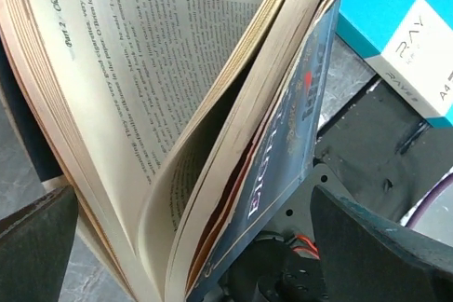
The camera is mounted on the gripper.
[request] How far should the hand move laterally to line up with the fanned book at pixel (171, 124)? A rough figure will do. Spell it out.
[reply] left: one centimetre
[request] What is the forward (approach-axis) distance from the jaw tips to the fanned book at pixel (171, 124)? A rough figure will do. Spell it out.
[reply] five centimetres
